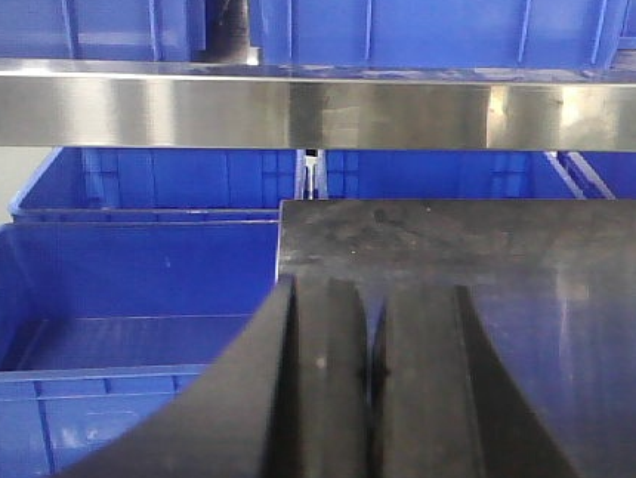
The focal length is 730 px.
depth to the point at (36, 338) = 1.097 metres
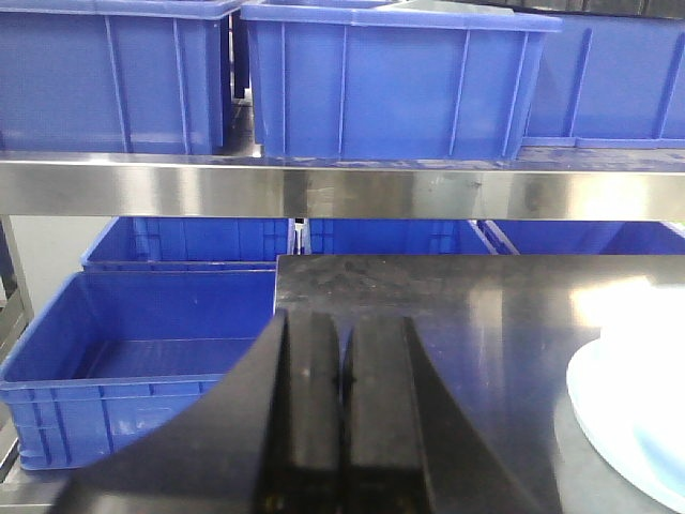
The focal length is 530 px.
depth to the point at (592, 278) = 0.554 metres
